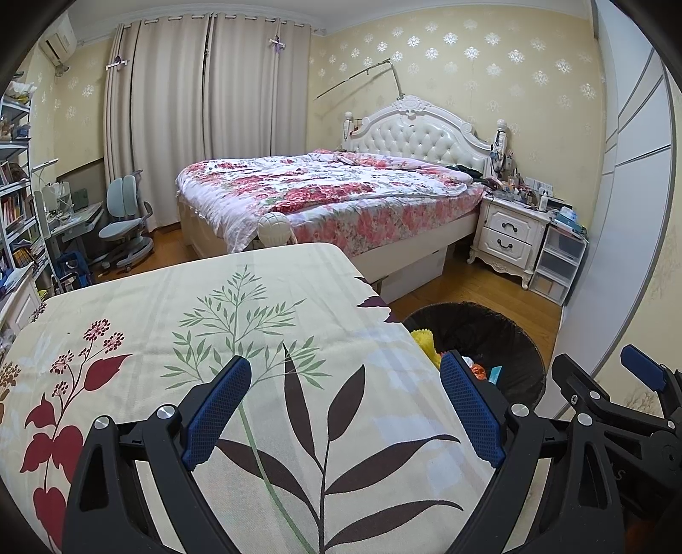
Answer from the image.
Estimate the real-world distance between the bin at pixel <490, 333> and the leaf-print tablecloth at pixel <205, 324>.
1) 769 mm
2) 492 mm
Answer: 2
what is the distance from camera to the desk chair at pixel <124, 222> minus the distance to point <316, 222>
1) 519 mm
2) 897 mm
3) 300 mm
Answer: 2
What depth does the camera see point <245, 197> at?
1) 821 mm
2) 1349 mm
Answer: 1
